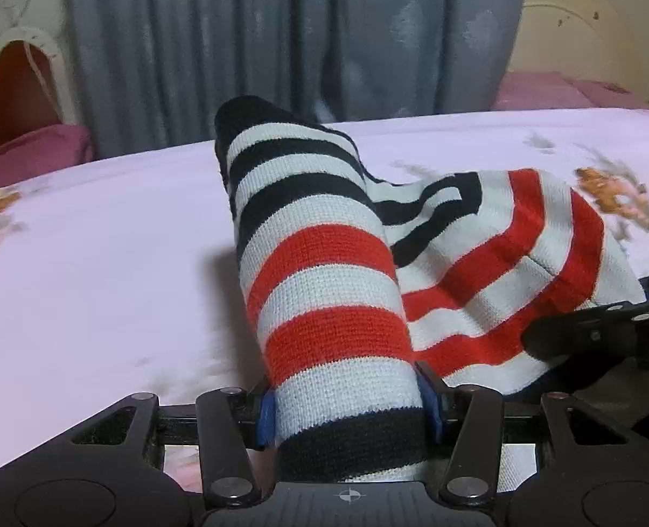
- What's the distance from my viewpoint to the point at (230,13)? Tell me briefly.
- It's 1.32 m away.
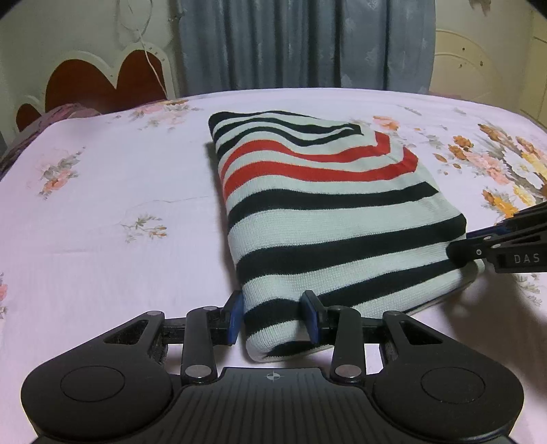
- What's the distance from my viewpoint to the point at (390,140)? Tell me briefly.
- It's 0.30 m away.
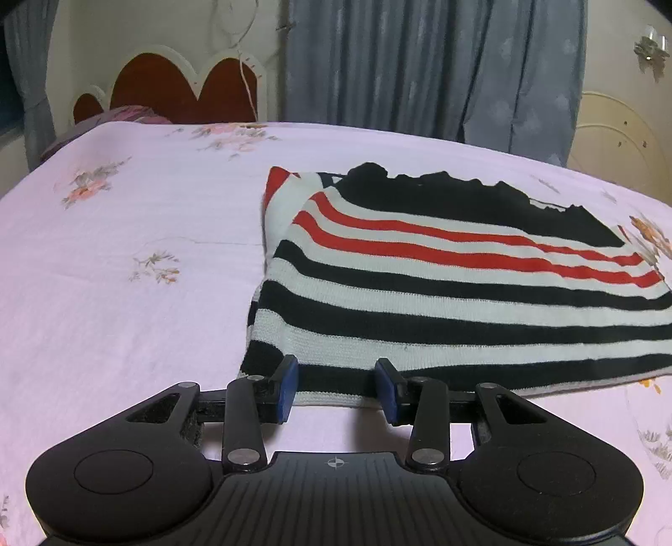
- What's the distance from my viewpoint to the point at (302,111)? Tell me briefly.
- It's 1.54 m away.
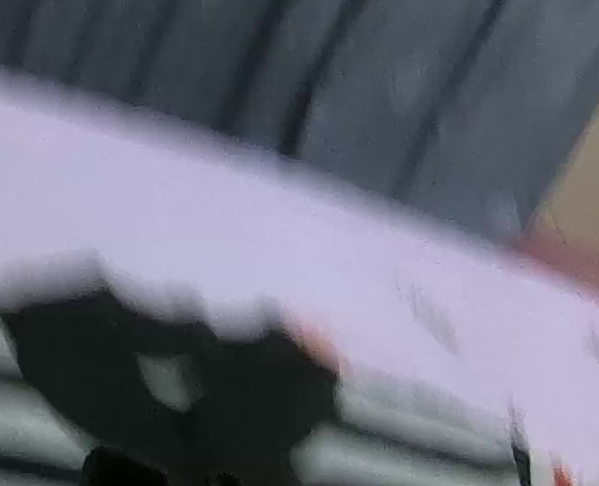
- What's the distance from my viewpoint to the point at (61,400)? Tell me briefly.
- It's 0.27 m away.
